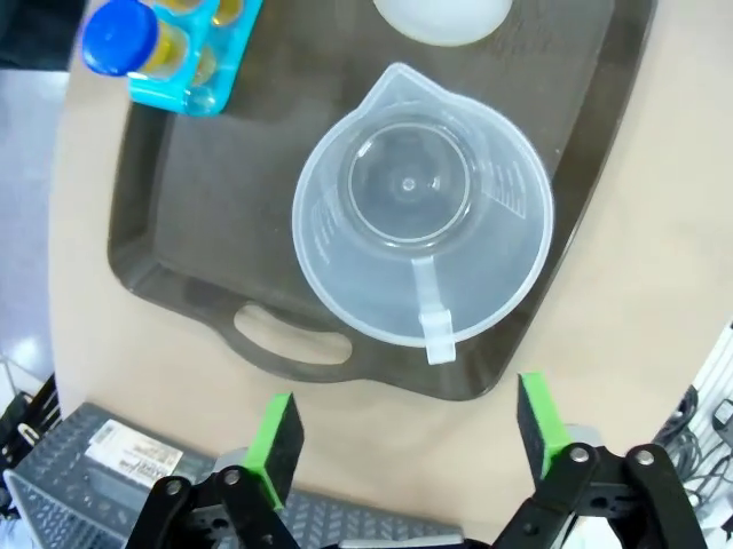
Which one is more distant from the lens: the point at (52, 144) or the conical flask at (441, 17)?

The point at (52, 144) is more distant.

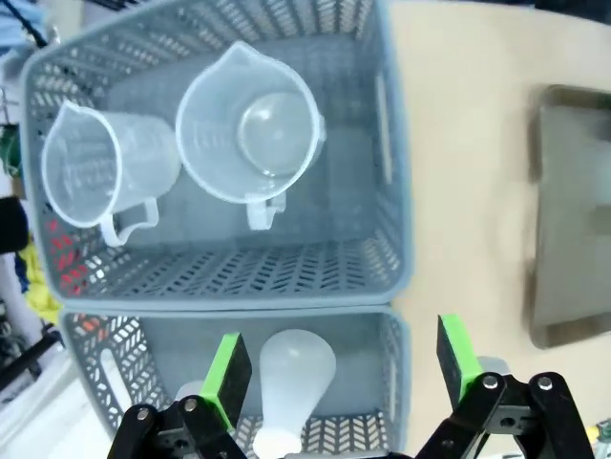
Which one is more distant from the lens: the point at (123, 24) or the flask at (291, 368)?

The flask at (291, 368) is more distant.

